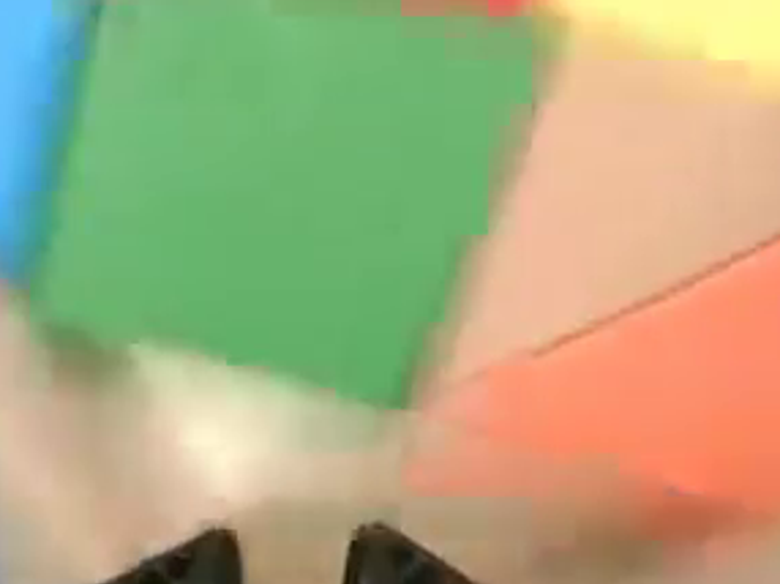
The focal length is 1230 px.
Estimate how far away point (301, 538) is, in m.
0.13
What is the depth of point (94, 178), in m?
0.11
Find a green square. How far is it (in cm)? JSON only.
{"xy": [298, 126], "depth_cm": 10.6}
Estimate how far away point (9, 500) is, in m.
0.12
